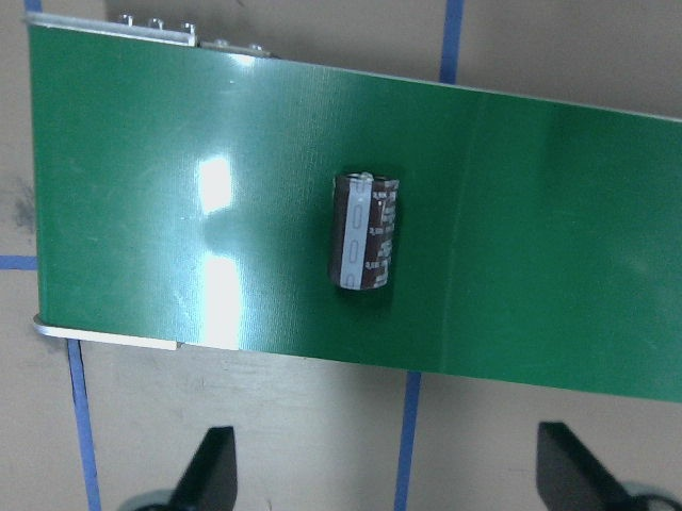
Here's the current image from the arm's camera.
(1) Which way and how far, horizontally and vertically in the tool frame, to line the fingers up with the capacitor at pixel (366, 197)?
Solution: 0.2 centimetres left, 7.8 centimetres up
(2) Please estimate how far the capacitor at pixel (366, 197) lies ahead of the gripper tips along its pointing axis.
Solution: 7.8 centimetres
